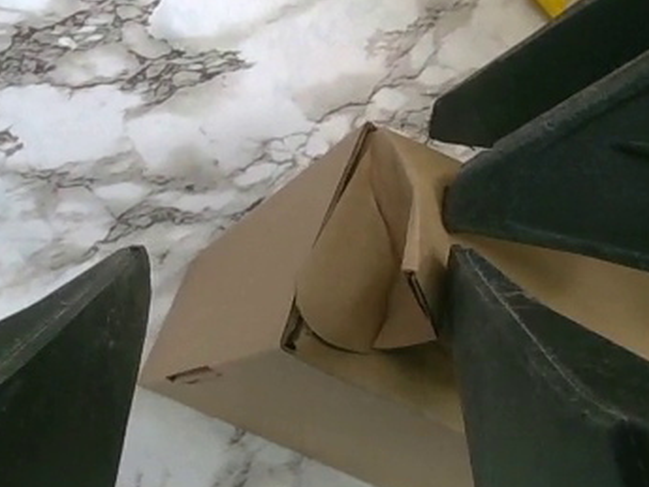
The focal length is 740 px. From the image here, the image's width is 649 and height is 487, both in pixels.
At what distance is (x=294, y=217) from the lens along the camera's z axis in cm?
21.2

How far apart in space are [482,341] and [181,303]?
0.207 meters

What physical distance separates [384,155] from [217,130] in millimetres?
204

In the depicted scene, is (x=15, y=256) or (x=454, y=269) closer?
(x=454, y=269)

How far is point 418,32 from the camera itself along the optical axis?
1.422ft

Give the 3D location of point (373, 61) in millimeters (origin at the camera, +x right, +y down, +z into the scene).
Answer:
(28, -105, 415)

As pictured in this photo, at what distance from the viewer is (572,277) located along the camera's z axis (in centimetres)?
18.3

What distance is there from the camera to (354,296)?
0.165 meters

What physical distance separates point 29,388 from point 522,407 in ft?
0.203

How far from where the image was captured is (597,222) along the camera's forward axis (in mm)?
149

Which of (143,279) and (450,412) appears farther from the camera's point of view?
(450,412)

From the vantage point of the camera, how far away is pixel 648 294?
197 millimetres

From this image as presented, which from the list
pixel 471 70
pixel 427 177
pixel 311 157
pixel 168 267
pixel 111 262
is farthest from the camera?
pixel 471 70

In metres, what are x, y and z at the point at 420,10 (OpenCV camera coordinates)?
(0.059, -0.142, 0.439)

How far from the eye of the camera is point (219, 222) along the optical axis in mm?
353

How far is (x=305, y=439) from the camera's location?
28.6 cm

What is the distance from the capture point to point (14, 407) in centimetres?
8.9

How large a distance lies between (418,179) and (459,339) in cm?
3.9

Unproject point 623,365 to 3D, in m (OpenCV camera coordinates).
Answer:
(0.035, 0.014, 0.088)

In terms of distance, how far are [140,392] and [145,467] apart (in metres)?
0.030

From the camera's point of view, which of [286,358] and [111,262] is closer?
[111,262]

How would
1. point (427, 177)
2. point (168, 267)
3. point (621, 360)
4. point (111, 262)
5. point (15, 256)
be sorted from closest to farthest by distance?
point (621, 360) → point (111, 262) → point (427, 177) → point (15, 256) → point (168, 267)

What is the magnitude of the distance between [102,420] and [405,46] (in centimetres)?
34.7
